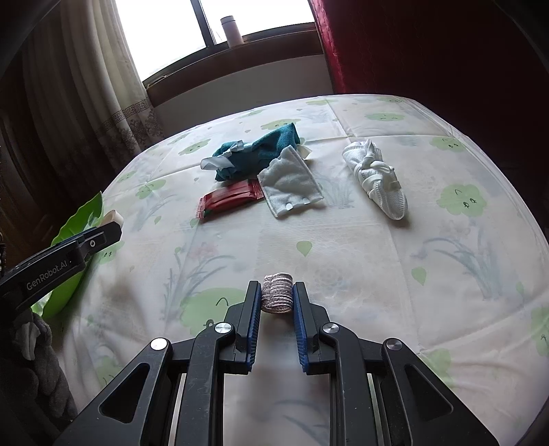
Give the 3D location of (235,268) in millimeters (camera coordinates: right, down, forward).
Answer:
(-29, 26, 154)

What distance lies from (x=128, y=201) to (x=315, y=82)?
776 mm

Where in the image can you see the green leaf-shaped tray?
(82,216)

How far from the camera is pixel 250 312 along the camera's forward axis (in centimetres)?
8.9

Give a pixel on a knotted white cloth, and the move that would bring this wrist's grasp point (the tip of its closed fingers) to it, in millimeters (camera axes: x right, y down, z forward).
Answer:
[376,177], offset (78, -80, 19)

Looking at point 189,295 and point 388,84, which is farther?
point 388,84

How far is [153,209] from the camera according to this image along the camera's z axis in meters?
0.247

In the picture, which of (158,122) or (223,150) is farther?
(158,122)

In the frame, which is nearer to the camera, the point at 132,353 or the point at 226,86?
the point at 132,353

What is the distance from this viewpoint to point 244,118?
0.397 meters

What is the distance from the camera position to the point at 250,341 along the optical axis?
7.3cm

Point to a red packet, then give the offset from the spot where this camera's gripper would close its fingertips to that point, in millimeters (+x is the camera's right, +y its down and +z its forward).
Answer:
(228,201), offset (-45, -67, 68)

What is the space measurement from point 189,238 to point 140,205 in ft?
0.494

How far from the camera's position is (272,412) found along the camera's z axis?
0.083 metres

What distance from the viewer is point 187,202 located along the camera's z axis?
232mm

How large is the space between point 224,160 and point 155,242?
0.373 ft

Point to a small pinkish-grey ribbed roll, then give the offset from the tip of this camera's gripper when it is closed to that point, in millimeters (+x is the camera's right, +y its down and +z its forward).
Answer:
[277, 297], offset (0, -1, -16)

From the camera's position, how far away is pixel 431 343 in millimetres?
83

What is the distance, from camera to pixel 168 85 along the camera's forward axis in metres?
0.679

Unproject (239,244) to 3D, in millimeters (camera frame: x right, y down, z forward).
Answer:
(-29, 9, 168)

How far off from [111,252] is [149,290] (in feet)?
0.388
